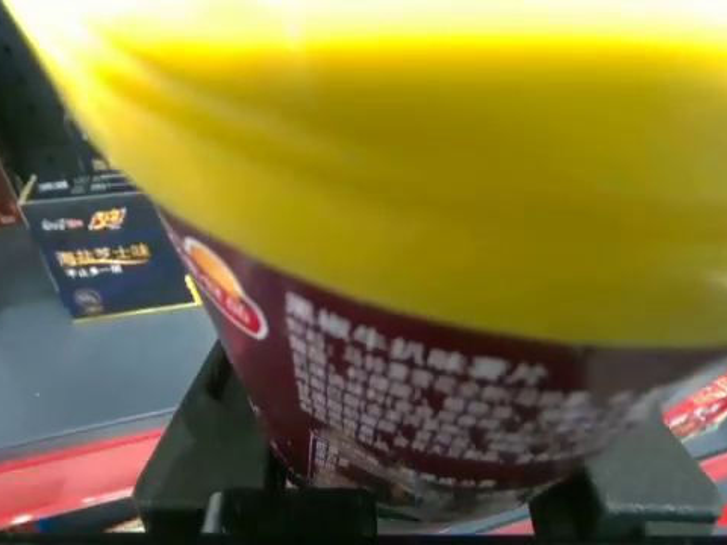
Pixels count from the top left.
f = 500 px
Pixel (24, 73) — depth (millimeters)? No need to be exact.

415 millimetres.

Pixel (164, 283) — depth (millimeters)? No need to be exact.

360 millimetres.

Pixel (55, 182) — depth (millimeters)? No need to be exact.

313 millimetres.

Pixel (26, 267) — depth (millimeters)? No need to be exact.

403 millimetres.

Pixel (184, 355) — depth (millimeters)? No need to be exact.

348 millimetres.

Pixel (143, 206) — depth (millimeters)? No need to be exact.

318 millimetres.

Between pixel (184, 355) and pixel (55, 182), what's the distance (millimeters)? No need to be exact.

136 millimetres.

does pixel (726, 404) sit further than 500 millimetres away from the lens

Yes.

